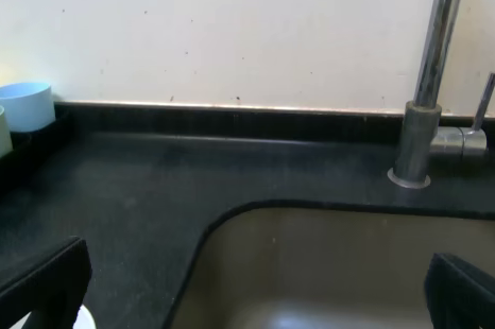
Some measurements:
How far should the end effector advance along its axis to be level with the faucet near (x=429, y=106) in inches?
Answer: 10.7 inches
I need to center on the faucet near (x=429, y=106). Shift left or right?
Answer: Right
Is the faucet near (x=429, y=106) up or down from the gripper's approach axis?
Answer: Down
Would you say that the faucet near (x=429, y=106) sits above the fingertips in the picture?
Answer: Yes
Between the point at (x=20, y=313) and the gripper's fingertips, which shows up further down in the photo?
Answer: The point at (x=20, y=313)
